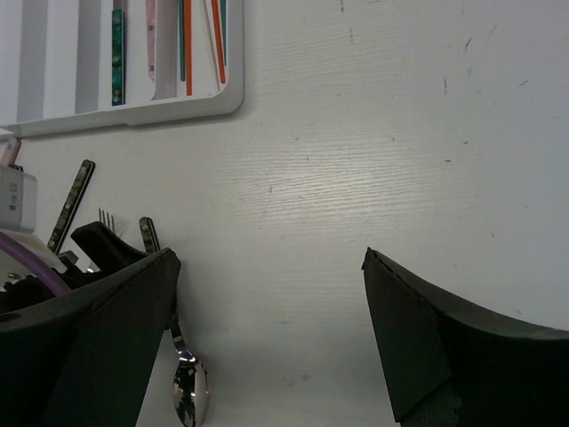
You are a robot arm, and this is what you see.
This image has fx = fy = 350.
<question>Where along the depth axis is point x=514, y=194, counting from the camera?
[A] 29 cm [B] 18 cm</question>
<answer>[A]</answer>
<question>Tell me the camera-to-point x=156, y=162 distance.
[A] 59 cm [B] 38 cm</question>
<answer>[B]</answer>
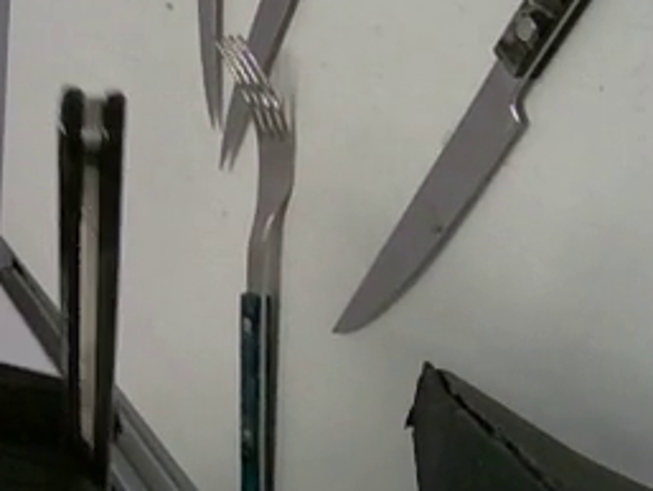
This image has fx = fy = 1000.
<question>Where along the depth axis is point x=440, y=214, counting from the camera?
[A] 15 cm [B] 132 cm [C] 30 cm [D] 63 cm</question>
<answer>[C]</answer>
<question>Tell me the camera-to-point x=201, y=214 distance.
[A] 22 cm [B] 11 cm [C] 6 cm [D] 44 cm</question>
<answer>[D]</answer>
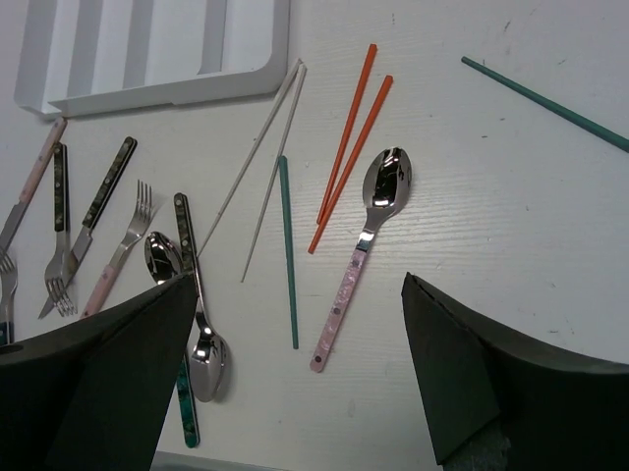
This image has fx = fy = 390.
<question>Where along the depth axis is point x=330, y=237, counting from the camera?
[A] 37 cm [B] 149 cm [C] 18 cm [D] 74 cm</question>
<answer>[A]</answer>
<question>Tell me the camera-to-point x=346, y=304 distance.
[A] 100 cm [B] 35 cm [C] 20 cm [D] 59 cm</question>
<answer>[B]</answer>
